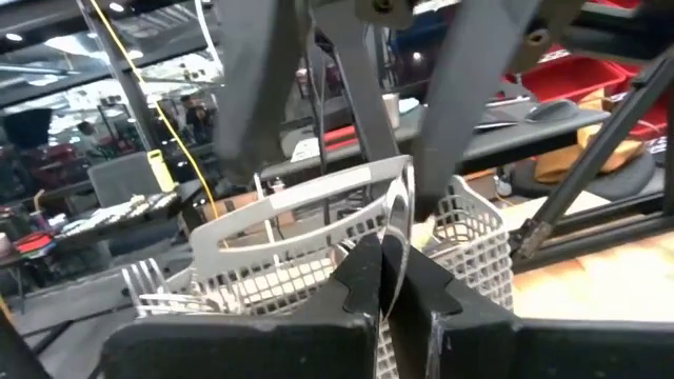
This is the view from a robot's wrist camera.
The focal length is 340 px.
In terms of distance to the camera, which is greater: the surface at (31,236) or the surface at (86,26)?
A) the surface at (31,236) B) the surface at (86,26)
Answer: B
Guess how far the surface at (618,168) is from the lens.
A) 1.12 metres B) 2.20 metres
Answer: A
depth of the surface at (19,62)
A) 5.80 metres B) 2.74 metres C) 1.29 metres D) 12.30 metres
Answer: B
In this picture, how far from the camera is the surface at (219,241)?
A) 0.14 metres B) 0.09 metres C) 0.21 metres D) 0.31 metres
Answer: D
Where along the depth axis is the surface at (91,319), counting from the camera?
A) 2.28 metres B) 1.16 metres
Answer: A
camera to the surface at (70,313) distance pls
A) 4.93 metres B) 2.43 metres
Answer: B
